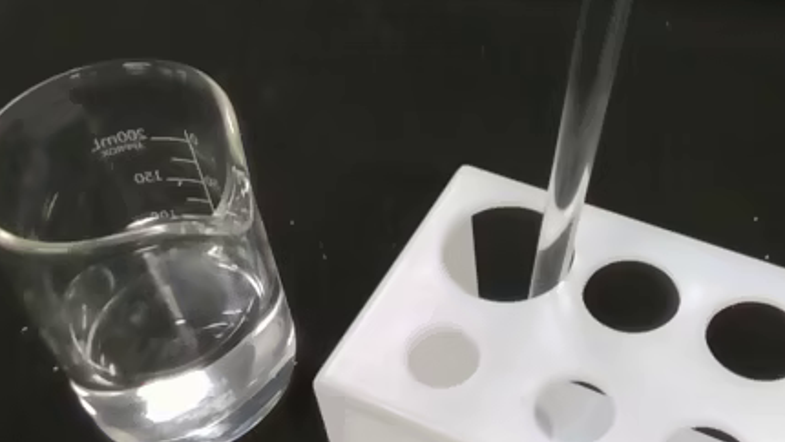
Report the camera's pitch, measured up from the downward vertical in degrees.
42
